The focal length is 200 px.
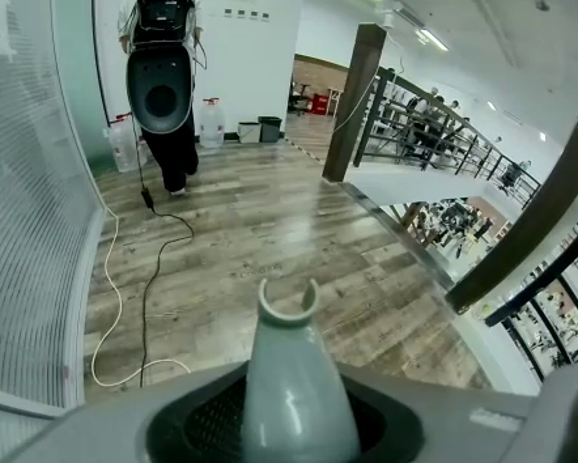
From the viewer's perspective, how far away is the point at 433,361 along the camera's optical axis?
28.45 inches

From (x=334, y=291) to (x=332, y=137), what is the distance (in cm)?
143.4

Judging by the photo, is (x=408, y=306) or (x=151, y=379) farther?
(x=408, y=306)

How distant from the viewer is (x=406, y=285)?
3.526ft

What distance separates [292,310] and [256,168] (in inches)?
61.13

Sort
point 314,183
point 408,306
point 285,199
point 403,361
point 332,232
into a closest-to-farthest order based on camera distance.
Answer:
point 403,361
point 408,306
point 332,232
point 285,199
point 314,183

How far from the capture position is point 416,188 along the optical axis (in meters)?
2.820

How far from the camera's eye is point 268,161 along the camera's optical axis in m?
2.160

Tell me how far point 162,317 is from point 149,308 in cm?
8.8

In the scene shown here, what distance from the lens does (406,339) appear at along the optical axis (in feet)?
2.640

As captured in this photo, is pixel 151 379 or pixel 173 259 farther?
pixel 173 259

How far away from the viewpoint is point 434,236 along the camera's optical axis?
3534 mm

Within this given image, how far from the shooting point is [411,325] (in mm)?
870

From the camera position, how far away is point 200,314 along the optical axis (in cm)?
76.1

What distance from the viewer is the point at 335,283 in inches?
39.72

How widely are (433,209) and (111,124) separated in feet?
17.306

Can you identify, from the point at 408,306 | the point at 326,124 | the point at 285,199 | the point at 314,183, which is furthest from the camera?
the point at 326,124

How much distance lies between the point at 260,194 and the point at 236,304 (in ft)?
3.229

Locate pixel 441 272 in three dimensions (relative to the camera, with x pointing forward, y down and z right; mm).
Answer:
(1226, 257, 1105)

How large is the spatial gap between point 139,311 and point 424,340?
55.12 inches

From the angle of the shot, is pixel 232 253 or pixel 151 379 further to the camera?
pixel 232 253

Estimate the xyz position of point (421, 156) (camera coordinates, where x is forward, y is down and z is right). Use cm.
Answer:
(329.8, -145.4, 243.0)

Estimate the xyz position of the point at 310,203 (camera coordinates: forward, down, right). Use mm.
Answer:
(1582, -224, 171)
